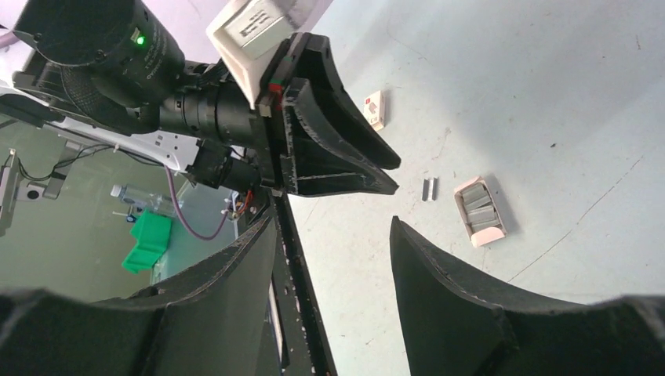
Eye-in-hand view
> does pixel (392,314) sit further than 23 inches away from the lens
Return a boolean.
false
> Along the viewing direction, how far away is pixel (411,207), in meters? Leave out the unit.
0.391
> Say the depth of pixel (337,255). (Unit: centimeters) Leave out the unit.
45.5
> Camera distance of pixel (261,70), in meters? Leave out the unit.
0.200
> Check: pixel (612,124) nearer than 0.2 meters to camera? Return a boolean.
false
